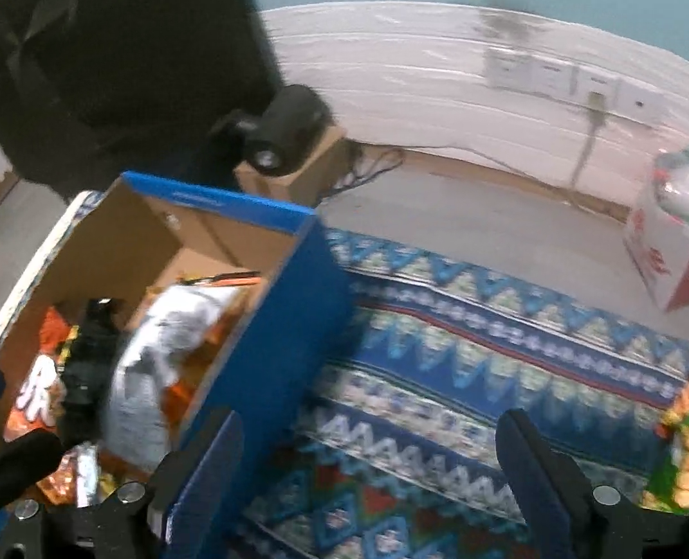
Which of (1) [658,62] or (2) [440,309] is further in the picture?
(1) [658,62]

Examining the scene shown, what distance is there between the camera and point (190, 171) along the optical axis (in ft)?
2.609

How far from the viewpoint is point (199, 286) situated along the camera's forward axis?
24.5 cm

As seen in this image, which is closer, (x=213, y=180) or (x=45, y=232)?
(x=213, y=180)

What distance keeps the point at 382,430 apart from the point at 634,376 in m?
0.189

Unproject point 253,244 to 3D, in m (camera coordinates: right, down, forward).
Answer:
(-0.069, -0.027, 0.297)

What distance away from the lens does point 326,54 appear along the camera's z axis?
0.797 meters

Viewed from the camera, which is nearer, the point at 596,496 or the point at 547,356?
the point at 596,496

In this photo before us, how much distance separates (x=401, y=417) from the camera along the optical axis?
0.248 m

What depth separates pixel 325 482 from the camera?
0.232m

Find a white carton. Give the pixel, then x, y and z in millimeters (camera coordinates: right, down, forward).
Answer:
[662,256], at (532, -51, 510)

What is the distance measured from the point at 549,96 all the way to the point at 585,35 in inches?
6.16

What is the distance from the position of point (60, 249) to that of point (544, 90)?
0.780 m

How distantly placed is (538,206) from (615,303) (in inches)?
10.91

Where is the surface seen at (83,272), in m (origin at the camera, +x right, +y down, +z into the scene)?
(-0.241, -0.011, 0.310)

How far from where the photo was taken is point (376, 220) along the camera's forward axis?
87.2cm

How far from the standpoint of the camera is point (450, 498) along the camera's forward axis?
0.220m

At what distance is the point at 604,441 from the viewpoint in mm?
217
